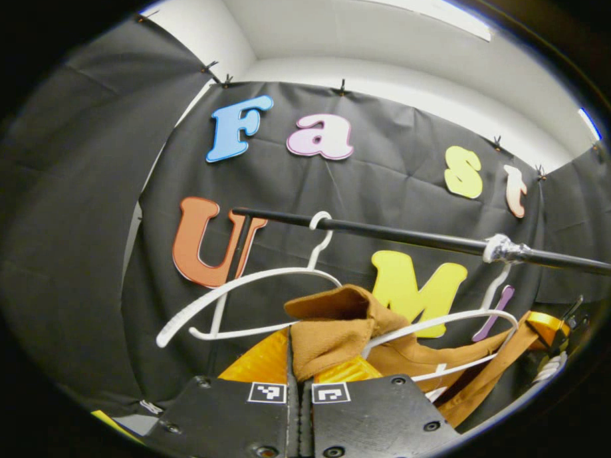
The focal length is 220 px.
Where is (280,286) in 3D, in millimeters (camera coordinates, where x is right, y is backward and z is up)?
(-67, -556, -179)

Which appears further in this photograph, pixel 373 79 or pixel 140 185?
pixel 373 79

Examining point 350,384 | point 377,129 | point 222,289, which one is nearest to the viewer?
point 350,384

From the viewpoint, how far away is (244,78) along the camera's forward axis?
75.1cm

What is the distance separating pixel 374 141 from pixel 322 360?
29.07 inches

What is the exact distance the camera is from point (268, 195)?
0.63 metres

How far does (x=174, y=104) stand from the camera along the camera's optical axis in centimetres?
58.3

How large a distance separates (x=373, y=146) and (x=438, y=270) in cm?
49.0

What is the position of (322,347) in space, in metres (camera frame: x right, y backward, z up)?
(0.009, -0.095, -0.070)

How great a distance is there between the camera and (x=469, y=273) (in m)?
0.50

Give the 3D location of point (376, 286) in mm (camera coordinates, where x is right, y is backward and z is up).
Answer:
(190, -525, -174)

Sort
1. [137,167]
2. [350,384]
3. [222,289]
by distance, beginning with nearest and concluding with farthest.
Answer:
[350,384] → [222,289] → [137,167]

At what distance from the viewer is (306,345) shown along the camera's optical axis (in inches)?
3.86

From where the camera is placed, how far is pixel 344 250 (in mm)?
565

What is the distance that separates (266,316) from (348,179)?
0.52m

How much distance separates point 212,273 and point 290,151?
1.631 feet

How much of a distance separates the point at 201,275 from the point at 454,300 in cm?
77.6

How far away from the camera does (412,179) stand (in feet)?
2.00

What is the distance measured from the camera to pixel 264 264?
57.4 centimetres

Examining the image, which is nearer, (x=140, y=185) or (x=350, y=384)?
(x=350, y=384)

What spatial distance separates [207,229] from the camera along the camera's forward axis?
0.61 m

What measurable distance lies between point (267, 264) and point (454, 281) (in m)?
0.55
